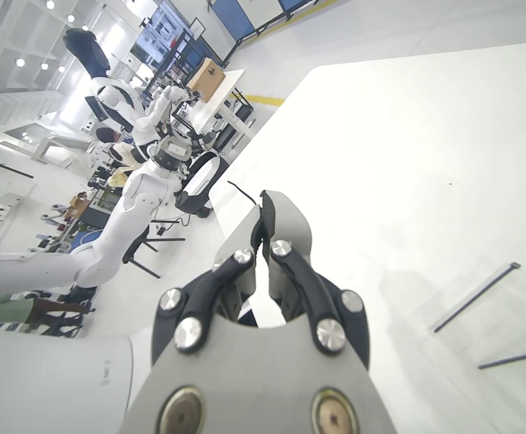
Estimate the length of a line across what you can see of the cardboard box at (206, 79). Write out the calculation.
Physical size ≈ 29.2 cm
Opposite edges: (198, 91), (217, 65)
Size in the image = √((217 - 198)² + (91 - 65)²) = 32 px
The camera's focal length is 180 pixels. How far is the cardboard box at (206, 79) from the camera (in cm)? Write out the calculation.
Distance = focal length × physical size / size in the image = 180 × 29.2 / 32 = 164.2 cm
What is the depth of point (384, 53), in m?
1.440
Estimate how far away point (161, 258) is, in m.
2.223
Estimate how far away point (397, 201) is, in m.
0.278
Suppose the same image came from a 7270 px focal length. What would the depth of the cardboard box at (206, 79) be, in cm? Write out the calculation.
Distance = focal length × physical size / size in the image = 7270 × 29.2 / 32 = 6633.9 cm
